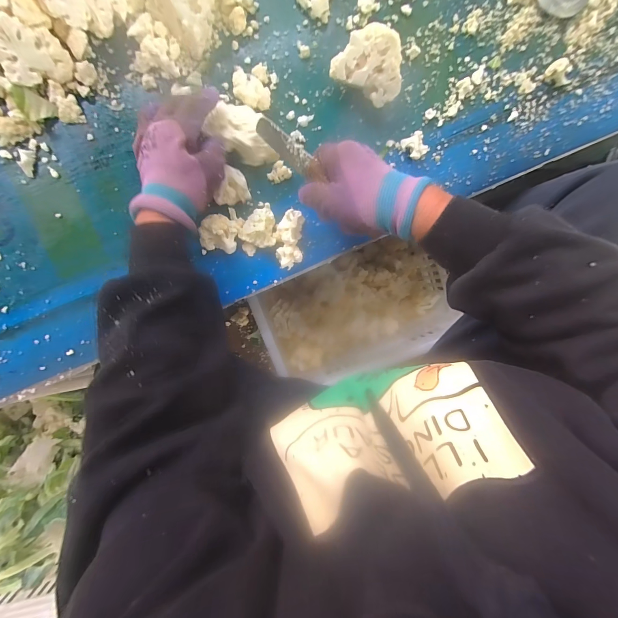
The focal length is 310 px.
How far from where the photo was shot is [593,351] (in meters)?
0.198

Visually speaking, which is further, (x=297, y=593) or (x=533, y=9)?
(x=533, y=9)

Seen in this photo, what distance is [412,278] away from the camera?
615 millimetres

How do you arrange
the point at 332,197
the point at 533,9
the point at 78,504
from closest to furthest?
the point at 78,504 < the point at 332,197 < the point at 533,9

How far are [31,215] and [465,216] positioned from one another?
450 millimetres

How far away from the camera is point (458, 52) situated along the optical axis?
1.163ft

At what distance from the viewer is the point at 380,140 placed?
0.364 metres

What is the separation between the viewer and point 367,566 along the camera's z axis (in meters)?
0.151

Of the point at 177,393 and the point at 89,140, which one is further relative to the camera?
the point at 89,140

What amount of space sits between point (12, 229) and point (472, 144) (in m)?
0.541

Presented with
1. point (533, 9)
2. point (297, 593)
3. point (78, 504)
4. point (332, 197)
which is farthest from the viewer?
point (533, 9)

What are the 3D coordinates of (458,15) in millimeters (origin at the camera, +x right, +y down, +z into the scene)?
(171, -336, 351)

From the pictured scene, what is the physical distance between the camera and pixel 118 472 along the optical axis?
0.211 m

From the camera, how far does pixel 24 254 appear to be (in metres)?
0.347

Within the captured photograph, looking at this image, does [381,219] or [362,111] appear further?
[362,111]

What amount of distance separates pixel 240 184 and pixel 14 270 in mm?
274

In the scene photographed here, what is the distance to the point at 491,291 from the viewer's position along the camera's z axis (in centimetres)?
24.0

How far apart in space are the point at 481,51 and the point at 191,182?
36.4 centimetres

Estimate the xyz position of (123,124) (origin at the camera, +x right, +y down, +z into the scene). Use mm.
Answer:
(-214, -213, 354)

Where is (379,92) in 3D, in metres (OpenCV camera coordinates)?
(0.076, -0.233, 0.330)

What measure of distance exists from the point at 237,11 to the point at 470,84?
0.890ft

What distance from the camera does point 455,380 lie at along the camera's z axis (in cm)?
22.5

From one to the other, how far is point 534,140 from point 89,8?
509 millimetres
